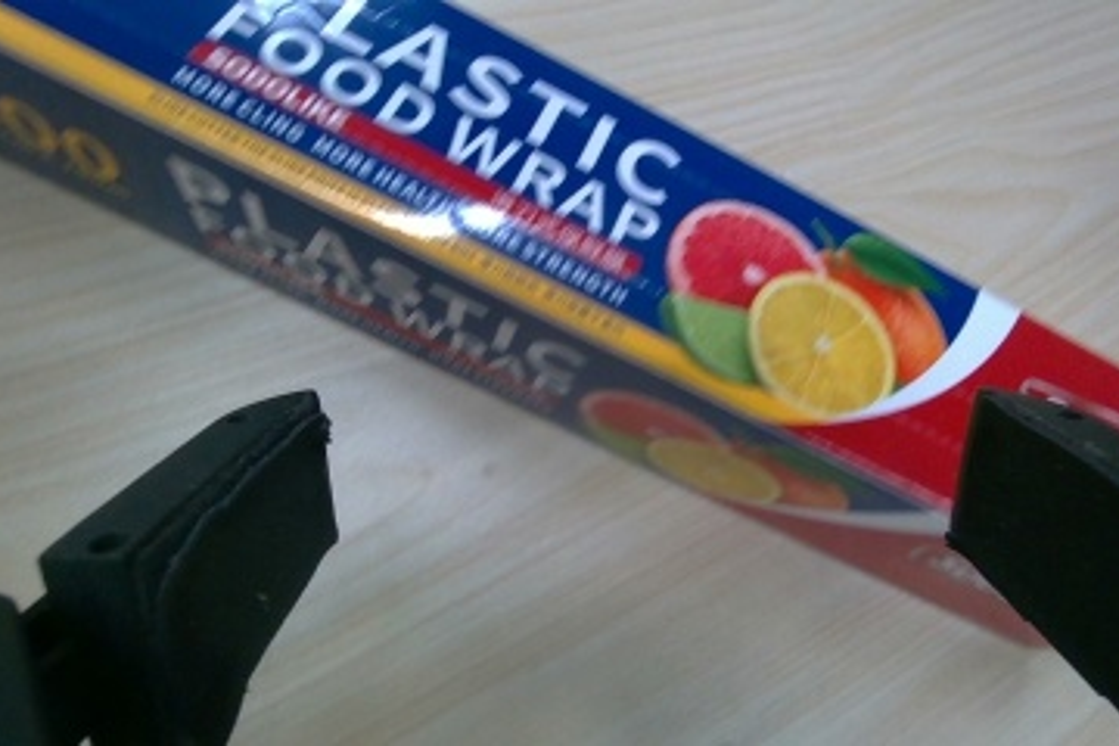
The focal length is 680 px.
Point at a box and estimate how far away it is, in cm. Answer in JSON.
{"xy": [352, 144], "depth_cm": 11.6}
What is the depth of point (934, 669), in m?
0.172
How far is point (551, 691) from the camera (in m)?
0.148
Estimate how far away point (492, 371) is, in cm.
15.1
